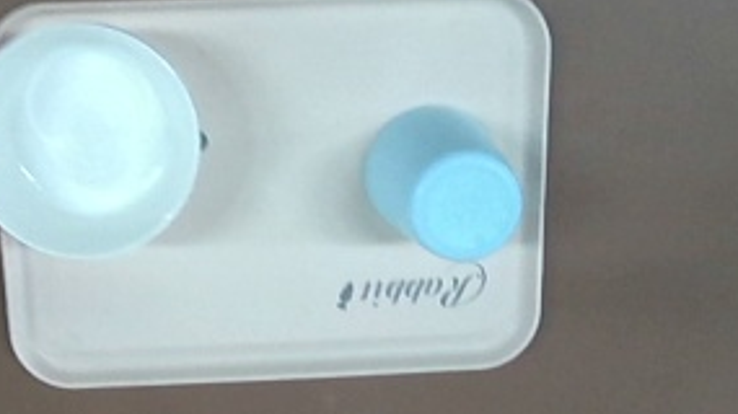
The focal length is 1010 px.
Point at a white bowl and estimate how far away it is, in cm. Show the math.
Location: (76, 117)
Edges: (78, 24), (78, 254)
Size in pixels = 254 - 24 = 230 px
Physical size ≈ 11.9 cm
Distance from the camera = focal length × physical size / size in pixels = 1010 × 11.9 / 230 = 52.3 cm
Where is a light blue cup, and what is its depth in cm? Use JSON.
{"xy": [438, 182], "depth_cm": 47.9}
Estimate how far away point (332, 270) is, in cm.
57.6
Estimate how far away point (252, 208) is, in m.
0.567
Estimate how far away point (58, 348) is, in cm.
58.1
